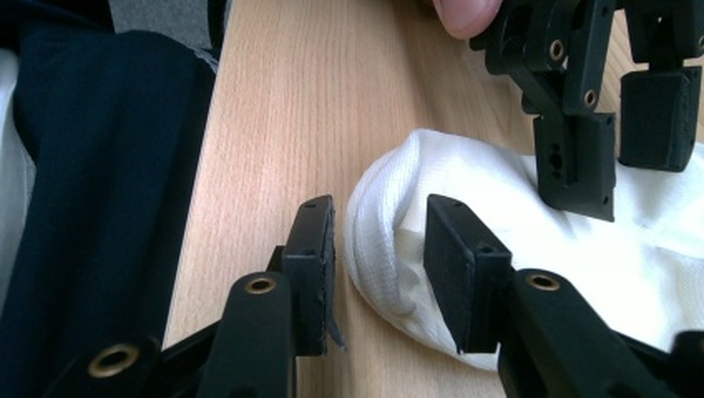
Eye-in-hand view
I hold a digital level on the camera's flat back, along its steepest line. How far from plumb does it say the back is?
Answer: 61 degrees
